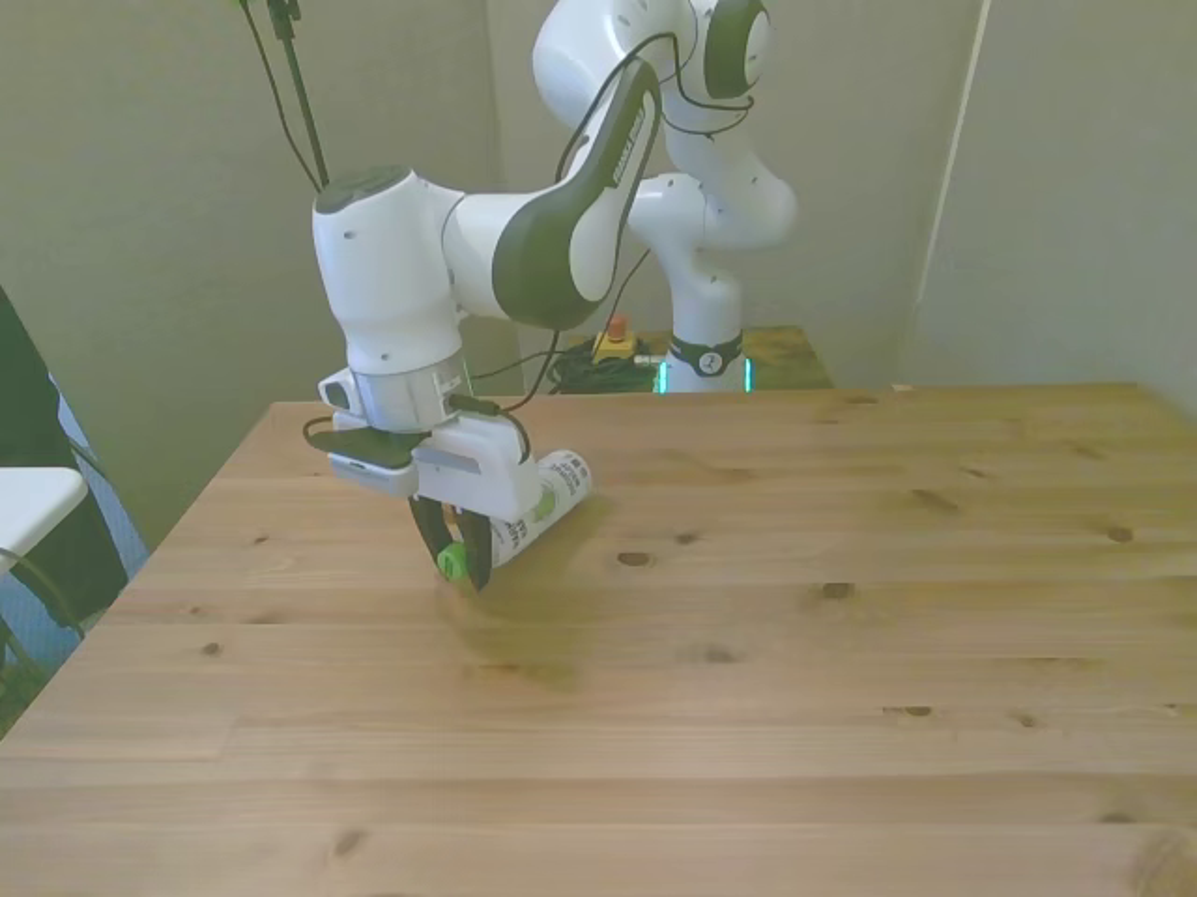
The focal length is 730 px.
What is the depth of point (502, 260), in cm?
51.5
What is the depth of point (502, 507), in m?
0.554
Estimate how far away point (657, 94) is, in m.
0.613
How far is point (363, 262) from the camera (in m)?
0.486
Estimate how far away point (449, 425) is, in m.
0.549
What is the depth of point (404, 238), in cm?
49.0
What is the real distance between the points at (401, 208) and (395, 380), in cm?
11.9
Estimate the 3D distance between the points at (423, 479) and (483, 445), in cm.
9.1
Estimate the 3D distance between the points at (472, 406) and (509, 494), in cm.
7.1
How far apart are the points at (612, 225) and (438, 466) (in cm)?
23.0
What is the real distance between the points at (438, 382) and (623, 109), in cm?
25.7
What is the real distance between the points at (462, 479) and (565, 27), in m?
0.396
